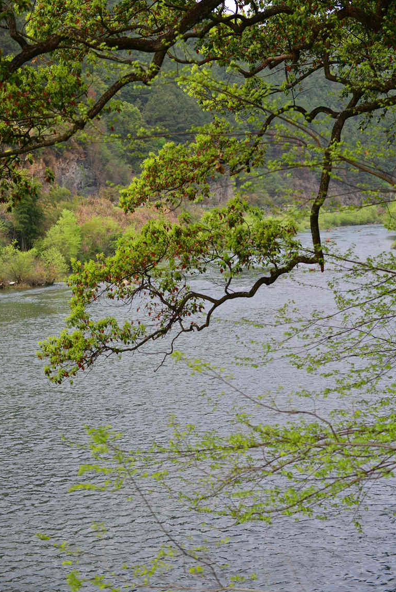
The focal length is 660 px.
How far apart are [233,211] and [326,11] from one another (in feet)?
11.3

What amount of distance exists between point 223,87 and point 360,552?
7.97 meters

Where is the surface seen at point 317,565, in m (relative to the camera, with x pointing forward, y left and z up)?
(10.77, -1.98, -4.45)

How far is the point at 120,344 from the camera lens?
2648cm

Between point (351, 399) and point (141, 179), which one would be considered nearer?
point (141, 179)

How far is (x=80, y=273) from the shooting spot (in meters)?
12.1

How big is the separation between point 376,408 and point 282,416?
331 inches

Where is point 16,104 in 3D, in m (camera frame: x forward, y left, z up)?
(9.47, 2.62, 2.77)

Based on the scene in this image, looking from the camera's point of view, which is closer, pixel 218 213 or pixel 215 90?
pixel 215 90

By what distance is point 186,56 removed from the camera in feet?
37.1

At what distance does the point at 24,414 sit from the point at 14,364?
5613mm

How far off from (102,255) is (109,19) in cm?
437

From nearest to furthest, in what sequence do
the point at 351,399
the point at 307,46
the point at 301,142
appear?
1. the point at 301,142
2. the point at 307,46
3. the point at 351,399

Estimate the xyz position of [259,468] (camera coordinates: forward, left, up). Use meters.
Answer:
(6.23, -0.58, -1.64)

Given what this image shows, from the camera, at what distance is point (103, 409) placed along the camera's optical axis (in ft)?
62.4

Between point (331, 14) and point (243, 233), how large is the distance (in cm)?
349

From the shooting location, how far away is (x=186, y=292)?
11814 mm

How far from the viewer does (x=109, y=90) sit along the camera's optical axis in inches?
365

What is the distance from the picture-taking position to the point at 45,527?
12378mm

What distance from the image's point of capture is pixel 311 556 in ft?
36.2

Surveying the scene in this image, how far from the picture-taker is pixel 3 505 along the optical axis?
523 inches

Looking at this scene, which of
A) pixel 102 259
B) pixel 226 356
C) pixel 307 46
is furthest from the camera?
pixel 226 356

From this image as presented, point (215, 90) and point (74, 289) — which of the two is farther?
point (74, 289)
